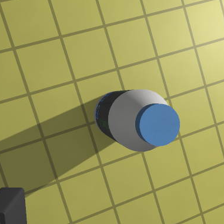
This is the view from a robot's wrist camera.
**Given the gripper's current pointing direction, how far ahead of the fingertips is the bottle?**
5.2 inches.

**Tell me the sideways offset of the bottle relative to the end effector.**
0.8 inches to the left.

